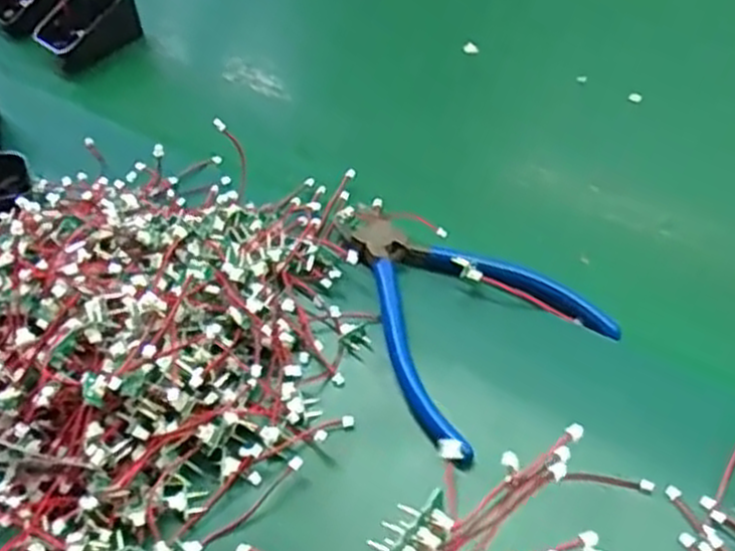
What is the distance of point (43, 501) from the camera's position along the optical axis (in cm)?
33.4

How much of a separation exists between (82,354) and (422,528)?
184 mm

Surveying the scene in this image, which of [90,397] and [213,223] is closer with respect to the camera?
[90,397]

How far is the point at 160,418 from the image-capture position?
341mm

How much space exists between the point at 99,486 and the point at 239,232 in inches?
5.67

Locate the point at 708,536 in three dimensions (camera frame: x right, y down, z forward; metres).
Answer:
(0.128, 0.098, 0.299)

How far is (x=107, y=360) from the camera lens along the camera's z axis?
331 mm

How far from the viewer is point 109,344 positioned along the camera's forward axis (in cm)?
33.4

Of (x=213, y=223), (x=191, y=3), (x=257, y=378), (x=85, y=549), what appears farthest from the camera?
(x=191, y=3)

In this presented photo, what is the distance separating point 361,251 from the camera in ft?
1.316

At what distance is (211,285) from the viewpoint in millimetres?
373

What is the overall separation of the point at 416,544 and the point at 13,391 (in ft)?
0.677

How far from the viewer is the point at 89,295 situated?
34.2cm

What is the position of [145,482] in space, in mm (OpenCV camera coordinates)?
(-92, 86, 332)

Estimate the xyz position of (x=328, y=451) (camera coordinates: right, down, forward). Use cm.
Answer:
(-1.7, 7.7, 34.7)

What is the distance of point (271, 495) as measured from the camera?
0.337m

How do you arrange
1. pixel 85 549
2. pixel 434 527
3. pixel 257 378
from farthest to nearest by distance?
pixel 257 378 > pixel 85 549 > pixel 434 527

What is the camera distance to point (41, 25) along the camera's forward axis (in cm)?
56.7

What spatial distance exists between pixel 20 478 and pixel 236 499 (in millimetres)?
93

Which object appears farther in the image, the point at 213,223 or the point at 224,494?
the point at 213,223

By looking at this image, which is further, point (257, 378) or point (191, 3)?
point (191, 3)

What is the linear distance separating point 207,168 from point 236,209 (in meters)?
0.061

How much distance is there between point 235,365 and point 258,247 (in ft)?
0.223
